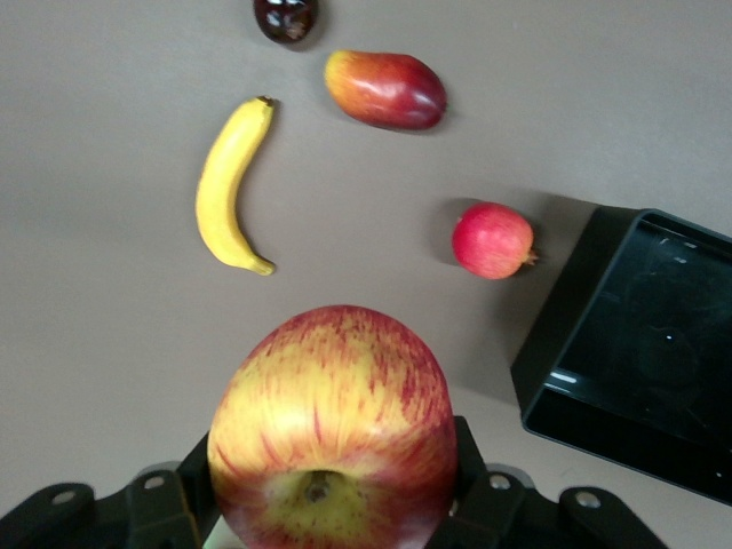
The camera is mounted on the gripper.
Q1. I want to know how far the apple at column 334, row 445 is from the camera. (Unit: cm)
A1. 11 cm

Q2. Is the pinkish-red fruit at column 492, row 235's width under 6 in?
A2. yes

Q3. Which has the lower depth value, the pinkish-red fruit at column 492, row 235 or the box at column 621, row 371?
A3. the pinkish-red fruit

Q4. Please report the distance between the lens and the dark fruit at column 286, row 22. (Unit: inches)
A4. 16 in

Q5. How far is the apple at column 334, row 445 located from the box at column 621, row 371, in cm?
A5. 53 cm

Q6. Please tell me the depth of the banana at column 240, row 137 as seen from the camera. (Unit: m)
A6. 0.45 m

